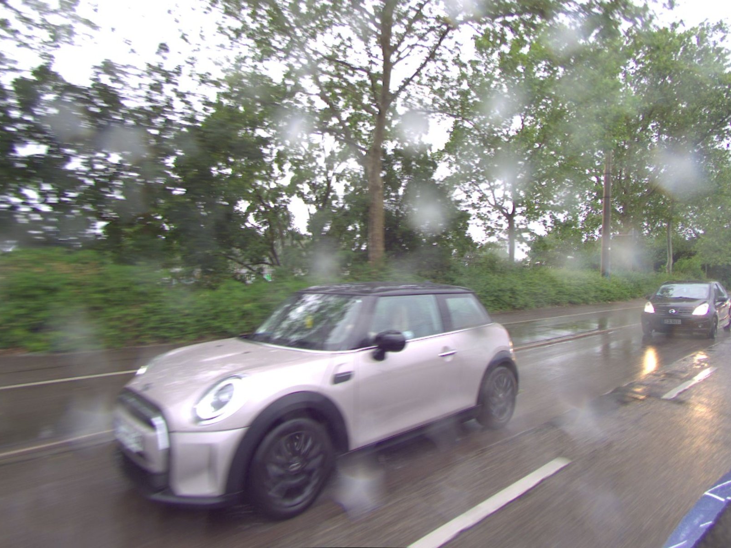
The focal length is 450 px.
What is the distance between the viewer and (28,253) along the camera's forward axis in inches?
317

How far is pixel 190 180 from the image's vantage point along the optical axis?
1088 centimetres

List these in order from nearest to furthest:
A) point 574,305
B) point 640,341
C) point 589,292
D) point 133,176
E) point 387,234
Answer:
point 133,176 < point 640,341 < point 387,234 < point 574,305 < point 589,292

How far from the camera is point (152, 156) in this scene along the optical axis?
32.9ft

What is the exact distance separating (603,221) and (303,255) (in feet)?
62.9

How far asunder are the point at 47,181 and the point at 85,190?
0.68 meters

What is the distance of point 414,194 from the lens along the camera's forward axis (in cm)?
1614

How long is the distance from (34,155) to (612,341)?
1300 cm

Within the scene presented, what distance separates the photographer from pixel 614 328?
13330 mm

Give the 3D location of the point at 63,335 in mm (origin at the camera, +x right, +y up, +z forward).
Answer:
(-5161, -1013, 7654)

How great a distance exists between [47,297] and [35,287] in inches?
9.5

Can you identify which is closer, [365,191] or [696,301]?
[696,301]

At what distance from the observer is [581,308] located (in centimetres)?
1893

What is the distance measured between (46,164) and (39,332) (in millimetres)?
3670

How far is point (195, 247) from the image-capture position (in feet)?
41.2

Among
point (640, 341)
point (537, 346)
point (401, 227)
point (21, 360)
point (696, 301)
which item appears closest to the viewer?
point (21, 360)

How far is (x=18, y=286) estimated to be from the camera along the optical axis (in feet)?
23.7

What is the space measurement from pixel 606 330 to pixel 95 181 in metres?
13.8

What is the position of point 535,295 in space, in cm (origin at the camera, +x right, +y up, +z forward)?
(669, -80, 1802)

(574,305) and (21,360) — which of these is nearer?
(21,360)

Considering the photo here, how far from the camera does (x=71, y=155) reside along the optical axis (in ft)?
31.9

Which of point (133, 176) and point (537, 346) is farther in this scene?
point (537, 346)

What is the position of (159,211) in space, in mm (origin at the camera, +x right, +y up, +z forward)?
(-5100, 1507, 11126)
